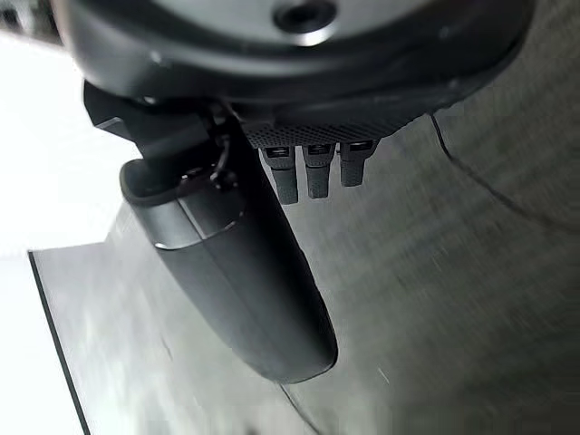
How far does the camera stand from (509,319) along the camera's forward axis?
0.532m

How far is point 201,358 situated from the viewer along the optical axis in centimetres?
114.2

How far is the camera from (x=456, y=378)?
60.9cm

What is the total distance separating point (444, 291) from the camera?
0.597 m

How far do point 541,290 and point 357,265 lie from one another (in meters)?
0.358

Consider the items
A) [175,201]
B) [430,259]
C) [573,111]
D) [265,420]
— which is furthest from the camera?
[265,420]

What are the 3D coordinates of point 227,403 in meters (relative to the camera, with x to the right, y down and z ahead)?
(-0.242, 0.697, 1.075)

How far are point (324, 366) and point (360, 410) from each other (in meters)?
0.877

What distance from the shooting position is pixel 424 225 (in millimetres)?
601

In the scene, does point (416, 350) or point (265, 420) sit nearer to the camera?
point (416, 350)

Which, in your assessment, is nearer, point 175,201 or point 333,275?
point 175,201

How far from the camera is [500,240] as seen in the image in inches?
20.53

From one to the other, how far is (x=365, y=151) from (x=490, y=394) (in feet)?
2.345

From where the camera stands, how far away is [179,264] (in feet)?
0.209

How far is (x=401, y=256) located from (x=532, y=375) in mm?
322

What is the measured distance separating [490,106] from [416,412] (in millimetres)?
709

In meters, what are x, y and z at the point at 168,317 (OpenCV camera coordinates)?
(-0.554, 0.419, 1.258)

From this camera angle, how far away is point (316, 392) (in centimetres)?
88.3

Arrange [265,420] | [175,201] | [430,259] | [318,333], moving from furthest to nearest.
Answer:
[265,420] → [430,259] → [318,333] → [175,201]

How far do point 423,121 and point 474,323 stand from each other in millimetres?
435

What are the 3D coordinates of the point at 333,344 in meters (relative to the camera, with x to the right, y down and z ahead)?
(0.014, 0.038, 0.087)

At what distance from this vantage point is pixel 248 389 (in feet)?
3.248

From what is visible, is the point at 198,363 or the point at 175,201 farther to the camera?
the point at 198,363
